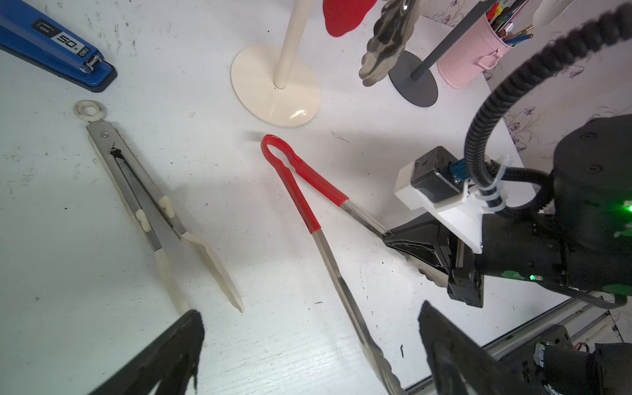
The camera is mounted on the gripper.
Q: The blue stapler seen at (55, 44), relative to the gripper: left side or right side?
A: left
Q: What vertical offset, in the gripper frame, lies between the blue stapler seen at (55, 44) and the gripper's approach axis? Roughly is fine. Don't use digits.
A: up by four inches
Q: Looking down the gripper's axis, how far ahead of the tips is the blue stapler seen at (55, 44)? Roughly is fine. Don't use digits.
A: seven inches
